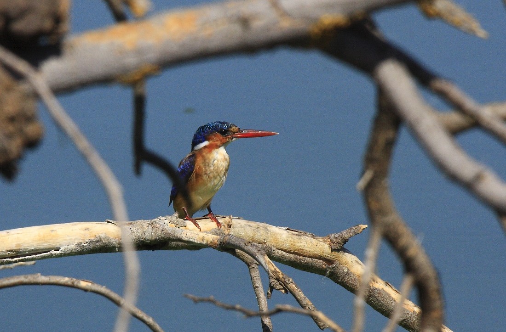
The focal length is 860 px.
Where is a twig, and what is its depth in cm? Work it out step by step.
Position in the image: (142, 148)
Endpoints: (133, 84), (188, 205)
Span in pixels = √((188 - 133)² + (205 - 84)²) = 133 px
Actual span ≈ 8.5 cm
Distance = focal length × actual span / span in pixels = 860 × 8.5 / 133 = 55.0 cm
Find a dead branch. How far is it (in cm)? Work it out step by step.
Position in the image: (394, 221)
Endpoints: (380, 89), (433, 330)
Span in pixels = √((433 - 380)² + (330 - 89)²) = 247 px
Actual span ≈ 16.1 cm
Distance = focal length × actual span / span in pixels = 860 × 16.1 / 247 = 56.1 cm
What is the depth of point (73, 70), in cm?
53.1
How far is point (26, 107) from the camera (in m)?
0.52
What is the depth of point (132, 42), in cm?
52.6
